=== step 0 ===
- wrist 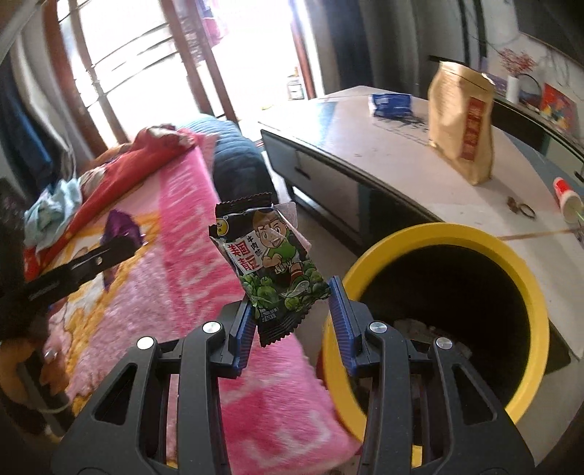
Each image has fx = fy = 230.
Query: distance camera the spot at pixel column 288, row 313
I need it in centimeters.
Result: 10.5
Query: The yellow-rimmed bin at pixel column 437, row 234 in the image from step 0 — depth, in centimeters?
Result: 23.5
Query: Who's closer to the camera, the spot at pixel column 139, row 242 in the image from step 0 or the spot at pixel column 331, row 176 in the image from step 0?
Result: spot at pixel column 139, row 242 in the image from step 0
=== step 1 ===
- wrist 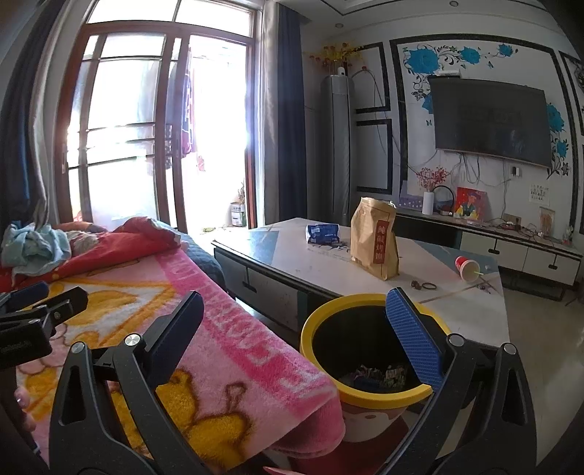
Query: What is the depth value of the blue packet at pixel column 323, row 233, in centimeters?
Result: 108.3
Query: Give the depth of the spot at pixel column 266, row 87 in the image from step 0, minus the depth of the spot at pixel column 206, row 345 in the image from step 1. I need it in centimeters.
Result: 208.5
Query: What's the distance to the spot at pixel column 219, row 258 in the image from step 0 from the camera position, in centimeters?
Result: 21.9
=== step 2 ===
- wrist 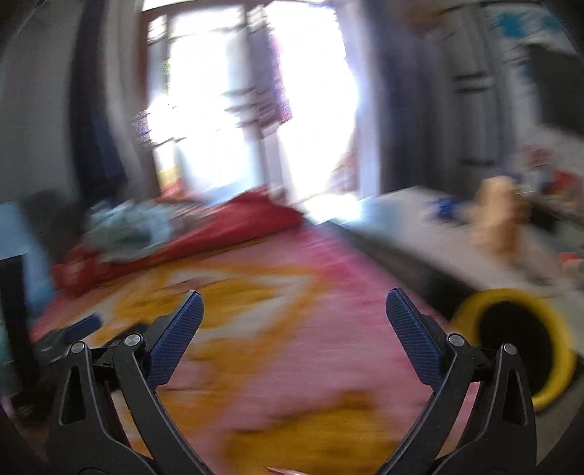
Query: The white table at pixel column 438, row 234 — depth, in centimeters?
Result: 73.1
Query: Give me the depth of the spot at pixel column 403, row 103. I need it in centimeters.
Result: 158.8
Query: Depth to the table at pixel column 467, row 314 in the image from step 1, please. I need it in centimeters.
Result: 44.8
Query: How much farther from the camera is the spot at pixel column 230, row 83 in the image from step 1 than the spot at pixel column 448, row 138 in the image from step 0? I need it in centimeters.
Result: 178.9
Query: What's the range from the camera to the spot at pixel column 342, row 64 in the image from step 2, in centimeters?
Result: 160.9
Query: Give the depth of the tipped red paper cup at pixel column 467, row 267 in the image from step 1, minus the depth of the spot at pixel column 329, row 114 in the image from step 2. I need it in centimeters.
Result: -178.1
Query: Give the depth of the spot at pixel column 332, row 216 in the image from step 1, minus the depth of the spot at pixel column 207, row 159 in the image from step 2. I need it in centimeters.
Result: 80.9
